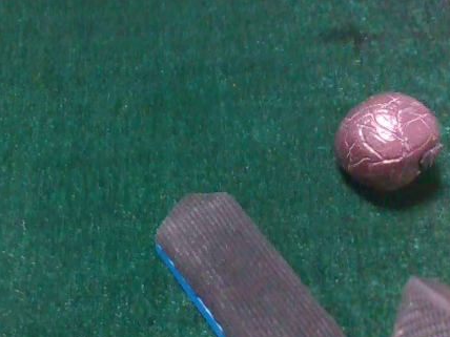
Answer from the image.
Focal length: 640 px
<question>Which direction, left or right in the image, do you nudge the ball at x=388, y=140 to move it nearer the block at x=247, y=293?
[A] left
[B] right</question>
<answer>A</answer>
<question>In standard image coordinates, where y grows downward, which of the block at x=247, y=293 or the ball at x=388, y=140 has the larger y value?
[A] the block
[B] the ball</question>
<answer>A</answer>
<question>Turning the photo upside down by spinning it 180 degrees, on which side would the ball at x=388, y=140 appear, left or right?
[A] right
[B] left</question>
<answer>B</answer>
<question>If you read the image row by row starting at the top edge, which of the block at x=247, y=293 or the ball at x=388, y=140 comes up first?
[A] the ball
[B] the block</question>
<answer>A</answer>
